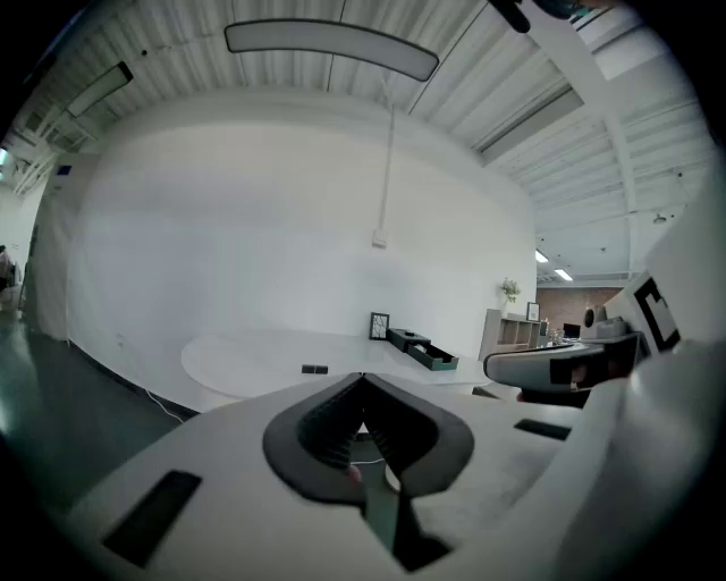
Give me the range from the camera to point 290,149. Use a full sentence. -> In this image, the depth of point 290,149 is roughly 0.842 m.
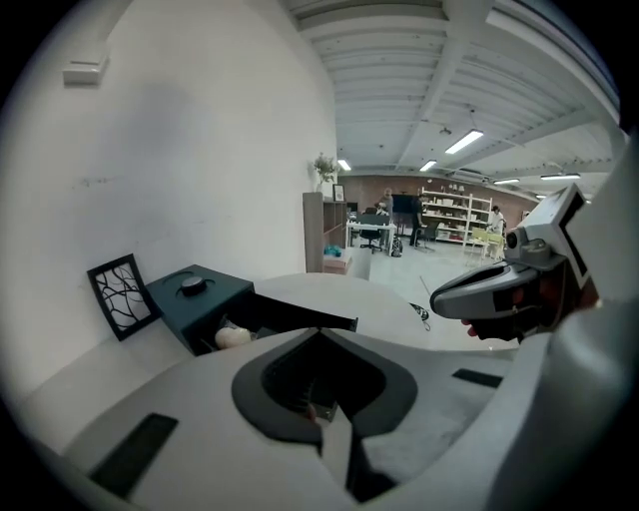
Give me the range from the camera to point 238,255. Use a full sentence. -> In this image, the depth of point 238,255 is roughly 0.507 m.
